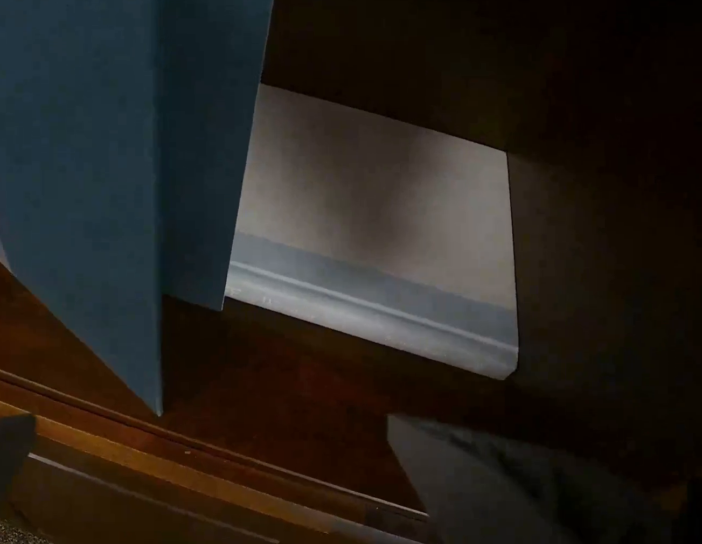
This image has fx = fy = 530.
- which farther the spot at pixel (x=309, y=191) or the spot at pixel (x=195, y=319): The spot at pixel (x=309, y=191).
- range to the spot at pixel (x=304, y=306): 302 mm.
- distance camera to the pale blue strip at (x=390, y=281): 321 mm.
- the spot at pixel (x=640, y=193) depth from viewpoint: 244 mm.
